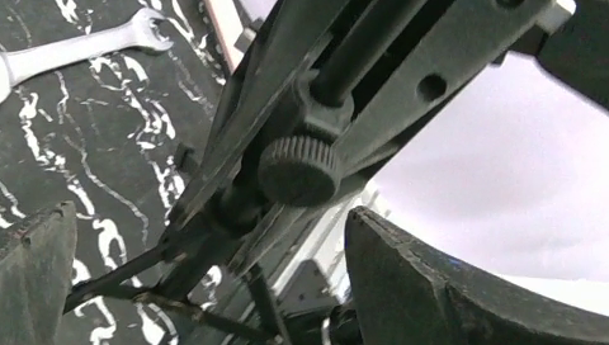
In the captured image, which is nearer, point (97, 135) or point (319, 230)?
point (97, 135)

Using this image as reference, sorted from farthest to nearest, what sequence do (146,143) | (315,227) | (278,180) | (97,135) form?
1. (315,227)
2. (146,143)
3. (97,135)
4. (278,180)

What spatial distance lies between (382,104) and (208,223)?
7.0 centimetres

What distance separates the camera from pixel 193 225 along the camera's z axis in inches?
7.49

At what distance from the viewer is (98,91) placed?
0.402 m

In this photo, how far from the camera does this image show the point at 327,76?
148 mm

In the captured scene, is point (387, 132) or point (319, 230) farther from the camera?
point (319, 230)

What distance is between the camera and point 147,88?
1.473ft

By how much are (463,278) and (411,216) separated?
632mm

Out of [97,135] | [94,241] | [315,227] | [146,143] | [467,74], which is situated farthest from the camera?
[315,227]

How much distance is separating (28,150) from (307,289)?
295 millimetres

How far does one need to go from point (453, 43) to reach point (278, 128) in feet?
0.190

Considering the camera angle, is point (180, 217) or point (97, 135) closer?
point (180, 217)

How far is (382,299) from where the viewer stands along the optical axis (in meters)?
0.118

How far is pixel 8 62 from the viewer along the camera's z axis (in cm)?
33.8

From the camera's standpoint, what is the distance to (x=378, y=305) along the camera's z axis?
0.121 metres

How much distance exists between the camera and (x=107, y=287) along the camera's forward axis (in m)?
0.207

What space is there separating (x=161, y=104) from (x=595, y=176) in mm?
439

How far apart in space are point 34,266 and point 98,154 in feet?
0.964

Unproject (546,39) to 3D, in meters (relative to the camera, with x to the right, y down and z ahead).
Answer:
(0.094, -0.052, 0.231)

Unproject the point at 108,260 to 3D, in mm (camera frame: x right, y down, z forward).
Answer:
(-134, 61, 363)

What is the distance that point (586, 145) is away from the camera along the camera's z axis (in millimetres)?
585

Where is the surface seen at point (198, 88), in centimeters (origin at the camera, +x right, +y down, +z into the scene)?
(-10.0, -7.9, 50.7)
